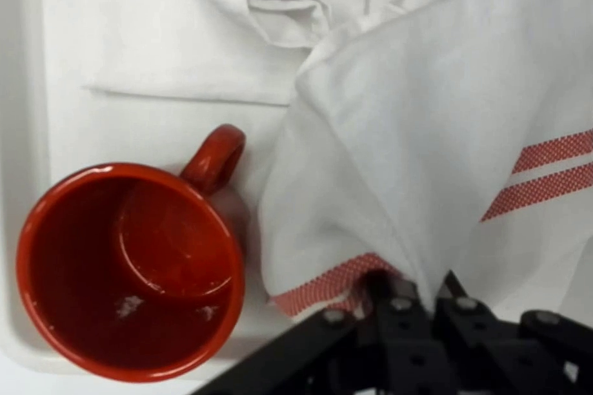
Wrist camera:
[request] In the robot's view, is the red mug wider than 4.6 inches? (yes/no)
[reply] no
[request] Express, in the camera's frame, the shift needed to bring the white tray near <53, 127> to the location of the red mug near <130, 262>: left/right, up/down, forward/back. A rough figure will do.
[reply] right 1 inch, down 3 inches, forward 0 inches
